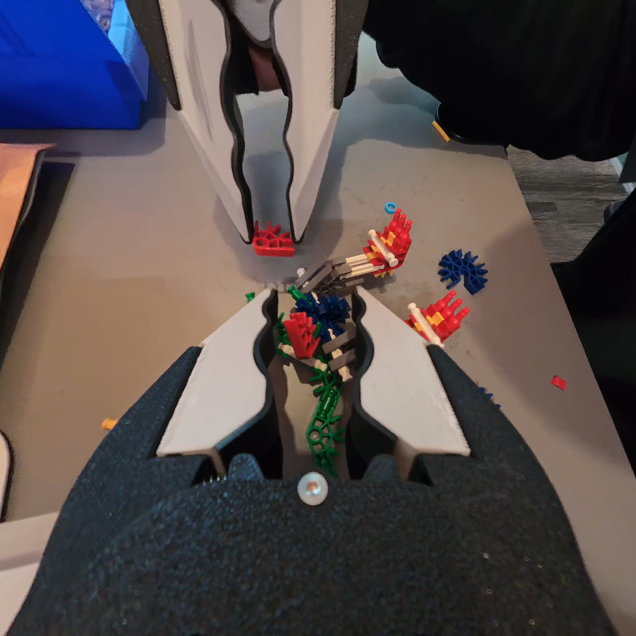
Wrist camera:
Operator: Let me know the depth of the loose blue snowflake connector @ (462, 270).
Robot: 0.208 meters
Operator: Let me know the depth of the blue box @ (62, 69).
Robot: 0.174 meters
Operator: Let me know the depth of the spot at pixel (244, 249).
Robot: 0.199 meters
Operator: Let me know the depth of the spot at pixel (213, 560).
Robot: 0.043 meters
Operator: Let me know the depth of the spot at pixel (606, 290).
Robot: 0.223 meters
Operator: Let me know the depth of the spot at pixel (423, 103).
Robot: 0.274 meters
